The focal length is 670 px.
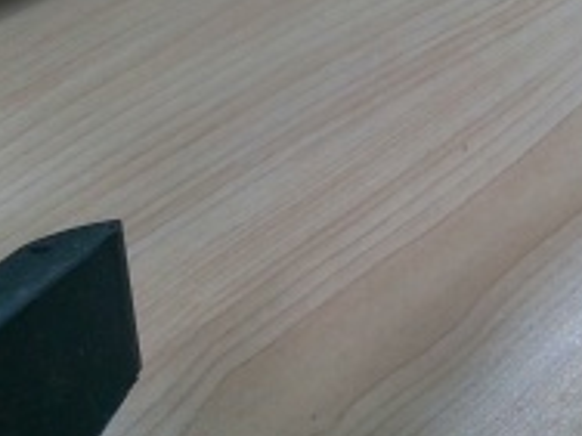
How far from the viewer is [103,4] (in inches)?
11.98

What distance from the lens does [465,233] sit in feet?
0.65

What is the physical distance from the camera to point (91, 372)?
8.8cm

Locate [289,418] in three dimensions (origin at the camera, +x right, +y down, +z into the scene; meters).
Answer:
(0.000, 0.052, 0.177)

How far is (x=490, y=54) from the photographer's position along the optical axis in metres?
0.24

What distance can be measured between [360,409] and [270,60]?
14.3 centimetres

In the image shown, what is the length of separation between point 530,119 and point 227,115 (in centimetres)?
10.8

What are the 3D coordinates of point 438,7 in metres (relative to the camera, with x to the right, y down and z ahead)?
(0.059, -0.085, 0.263)

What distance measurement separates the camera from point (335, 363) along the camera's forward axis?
0.18 metres

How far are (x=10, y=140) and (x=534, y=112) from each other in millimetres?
188

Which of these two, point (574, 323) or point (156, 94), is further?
point (156, 94)

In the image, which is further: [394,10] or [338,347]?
[394,10]

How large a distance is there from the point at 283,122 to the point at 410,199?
0.190ft

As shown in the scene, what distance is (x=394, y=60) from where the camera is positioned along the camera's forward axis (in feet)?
0.82

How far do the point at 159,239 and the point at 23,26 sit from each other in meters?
0.14

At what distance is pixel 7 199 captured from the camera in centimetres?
24.3

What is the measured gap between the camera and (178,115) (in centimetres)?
25.3

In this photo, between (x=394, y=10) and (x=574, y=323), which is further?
(x=394, y=10)

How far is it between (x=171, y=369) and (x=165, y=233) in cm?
4.8

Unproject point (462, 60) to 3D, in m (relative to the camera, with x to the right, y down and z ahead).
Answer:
(0.064, -0.059, 0.243)

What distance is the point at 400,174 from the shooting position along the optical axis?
0.714 ft
